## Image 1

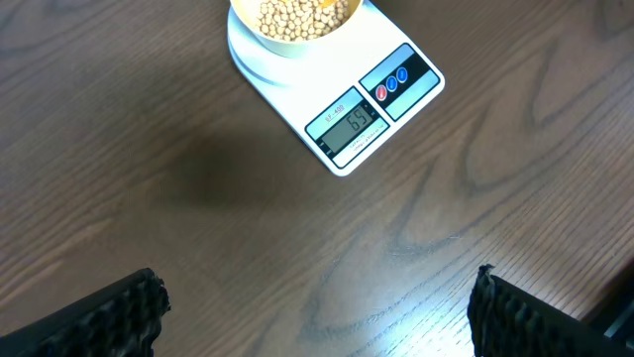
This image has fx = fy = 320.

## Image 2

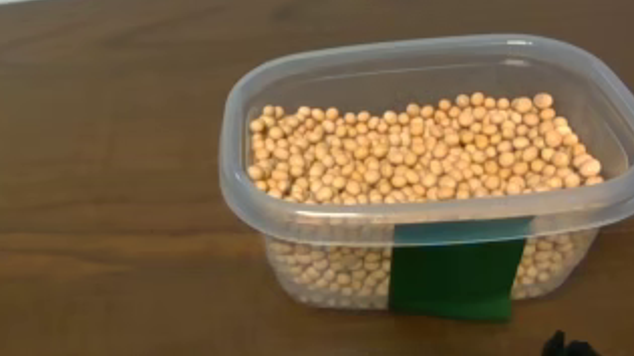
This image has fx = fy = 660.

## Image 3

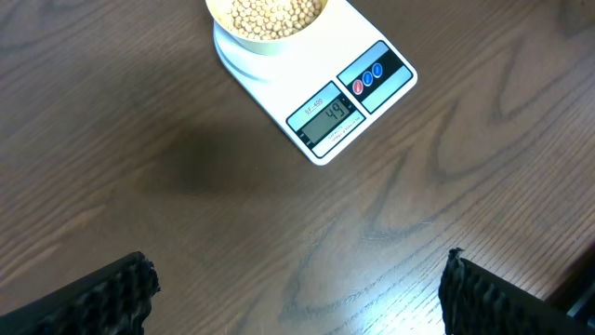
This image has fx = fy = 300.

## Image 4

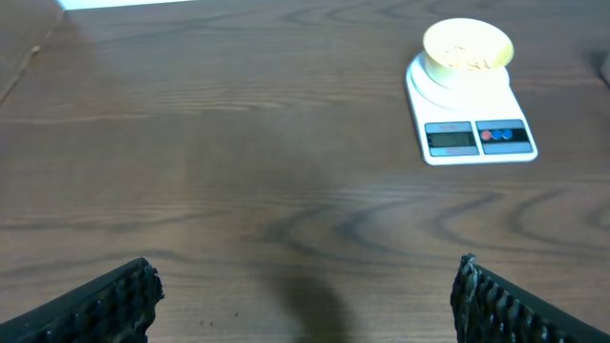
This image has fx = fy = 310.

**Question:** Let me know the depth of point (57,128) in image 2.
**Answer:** roughly 408 millimeters

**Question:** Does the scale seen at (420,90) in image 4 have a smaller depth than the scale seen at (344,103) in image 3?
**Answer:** no

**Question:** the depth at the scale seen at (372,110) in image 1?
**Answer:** roughly 321 millimeters

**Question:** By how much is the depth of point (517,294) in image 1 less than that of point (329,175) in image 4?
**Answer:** 356 millimeters

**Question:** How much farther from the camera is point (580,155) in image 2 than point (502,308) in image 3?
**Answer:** 217 millimeters

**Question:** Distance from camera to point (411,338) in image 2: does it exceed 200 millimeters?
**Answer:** yes

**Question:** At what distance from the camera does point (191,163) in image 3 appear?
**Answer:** roughly 329 millimeters

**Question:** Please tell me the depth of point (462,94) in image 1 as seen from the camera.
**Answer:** roughly 342 millimeters

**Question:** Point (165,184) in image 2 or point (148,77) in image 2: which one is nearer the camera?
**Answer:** point (165,184) in image 2

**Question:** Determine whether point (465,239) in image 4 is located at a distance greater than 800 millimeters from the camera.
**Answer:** no

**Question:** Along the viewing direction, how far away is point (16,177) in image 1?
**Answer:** roughly 335 millimeters

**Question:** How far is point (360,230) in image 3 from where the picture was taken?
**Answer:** roughly 312 millimeters

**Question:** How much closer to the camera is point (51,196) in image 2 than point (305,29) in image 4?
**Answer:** 257 millimeters

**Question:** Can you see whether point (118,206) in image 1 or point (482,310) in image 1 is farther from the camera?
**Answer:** point (118,206) in image 1

